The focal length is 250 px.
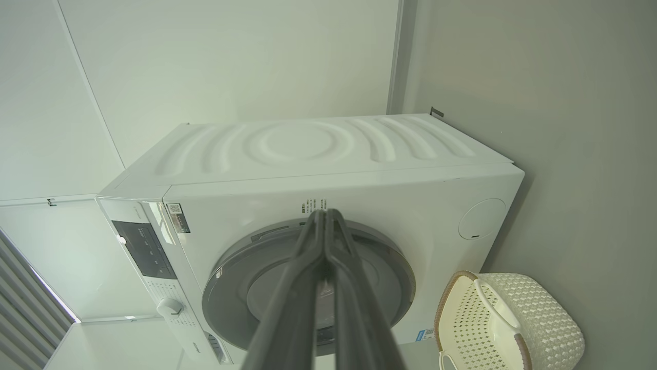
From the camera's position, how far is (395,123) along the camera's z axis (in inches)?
27.88

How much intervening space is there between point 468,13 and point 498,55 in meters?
0.17

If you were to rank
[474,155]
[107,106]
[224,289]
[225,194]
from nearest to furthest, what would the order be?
1. [225,194]
2. [224,289]
3. [474,155]
4. [107,106]

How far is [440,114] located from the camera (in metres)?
0.81

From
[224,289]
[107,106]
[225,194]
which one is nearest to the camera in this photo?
[225,194]

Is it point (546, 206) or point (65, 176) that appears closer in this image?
point (546, 206)

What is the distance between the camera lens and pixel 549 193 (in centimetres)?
46.4

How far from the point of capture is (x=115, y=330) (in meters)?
1.38

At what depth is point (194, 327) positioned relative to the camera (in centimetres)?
58.4

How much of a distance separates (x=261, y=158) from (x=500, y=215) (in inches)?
19.96

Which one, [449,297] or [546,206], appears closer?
[546,206]

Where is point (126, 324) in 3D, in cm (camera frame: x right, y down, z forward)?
(-114.0, 77.7, 140.5)

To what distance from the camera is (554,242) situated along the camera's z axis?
46.3 centimetres

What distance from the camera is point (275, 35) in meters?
0.85

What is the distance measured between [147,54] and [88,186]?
1.991 ft

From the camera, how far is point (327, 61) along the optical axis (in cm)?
90.7

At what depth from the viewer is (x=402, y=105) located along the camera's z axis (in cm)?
104.3

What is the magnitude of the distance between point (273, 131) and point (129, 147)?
71.4 cm

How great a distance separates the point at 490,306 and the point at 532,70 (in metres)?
0.45

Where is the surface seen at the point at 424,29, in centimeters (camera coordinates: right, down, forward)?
(33.8, -54.9, 87.3)

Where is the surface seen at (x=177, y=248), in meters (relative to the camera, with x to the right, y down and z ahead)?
(-0.272, 0.112, 0.460)

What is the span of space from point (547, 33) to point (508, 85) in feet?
0.39
